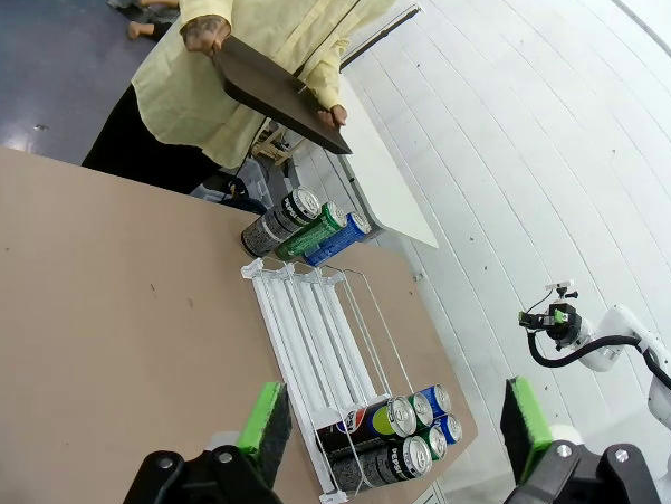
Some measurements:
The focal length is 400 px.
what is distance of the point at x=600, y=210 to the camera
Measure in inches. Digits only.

65.5

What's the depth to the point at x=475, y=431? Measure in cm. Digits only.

100.0

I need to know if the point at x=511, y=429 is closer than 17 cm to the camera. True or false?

true

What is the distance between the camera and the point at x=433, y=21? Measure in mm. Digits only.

2434

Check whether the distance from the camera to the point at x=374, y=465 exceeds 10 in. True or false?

true

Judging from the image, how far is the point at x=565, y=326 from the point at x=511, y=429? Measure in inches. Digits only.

31.8

